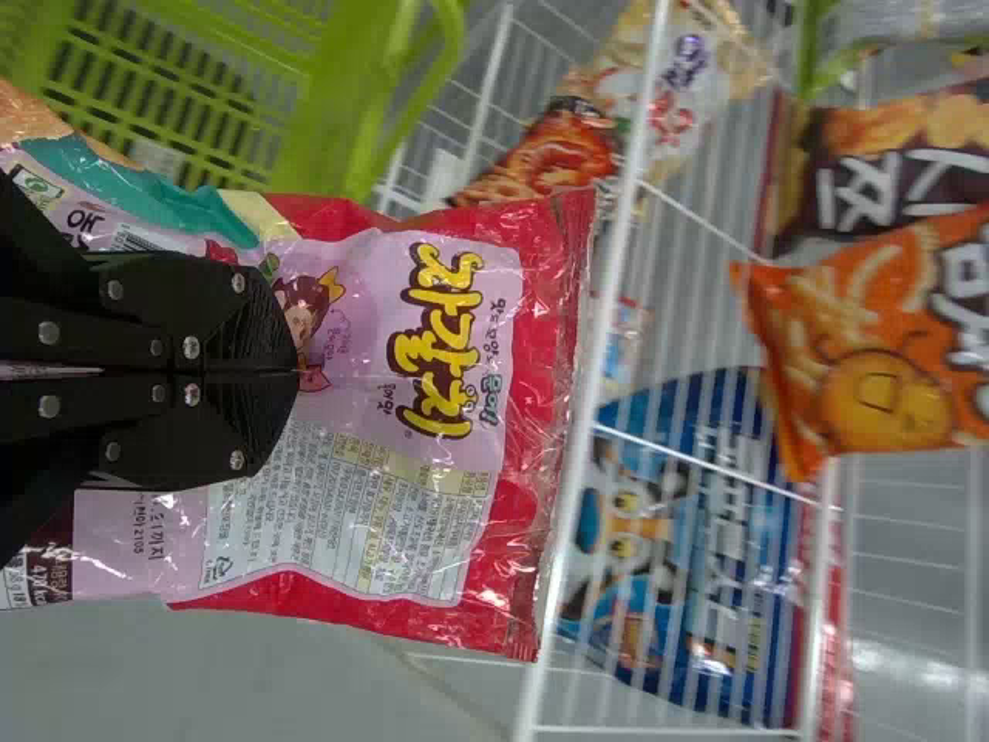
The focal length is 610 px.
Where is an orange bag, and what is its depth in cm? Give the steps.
Pixel: (873, 333)
Edges: (860, 241), (911, 448)
Apparent size = sqrt((911 - 860)^2 + (448 - 241)^2) = 213 px
Physical size: about 13.8 cm
Depth = focal length * physical size / apparent size = 610 * 13.8 / 213 = 39.5 cm
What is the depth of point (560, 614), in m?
0.52
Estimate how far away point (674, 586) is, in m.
0.47
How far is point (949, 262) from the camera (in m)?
0.36
